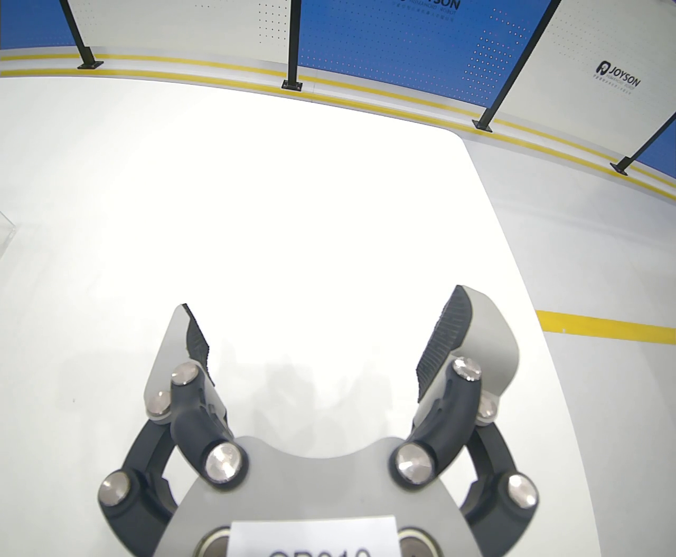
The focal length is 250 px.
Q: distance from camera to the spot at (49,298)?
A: Approx. 7.7 inches.
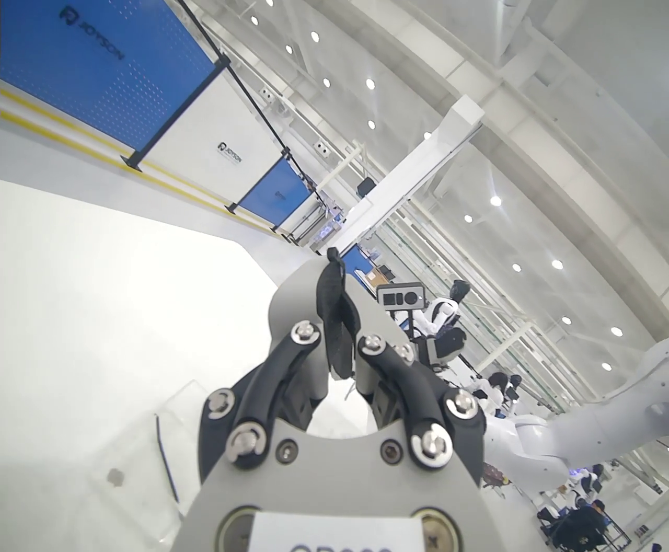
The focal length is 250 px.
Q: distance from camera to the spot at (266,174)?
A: Approx. 132.4 inches.
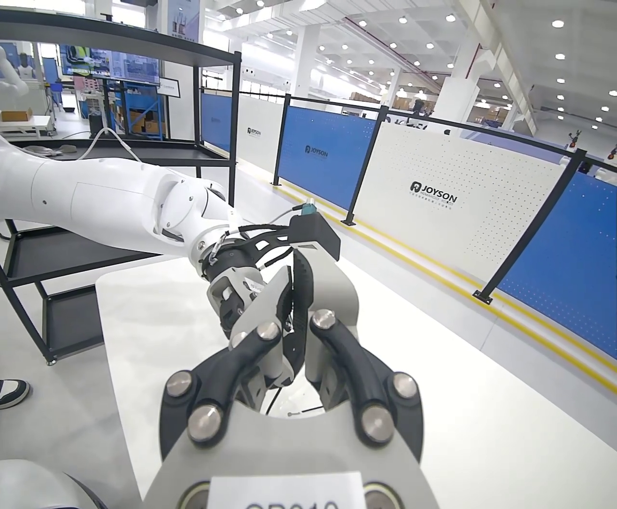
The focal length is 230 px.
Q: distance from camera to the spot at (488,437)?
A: Approx. 12.9 inches.
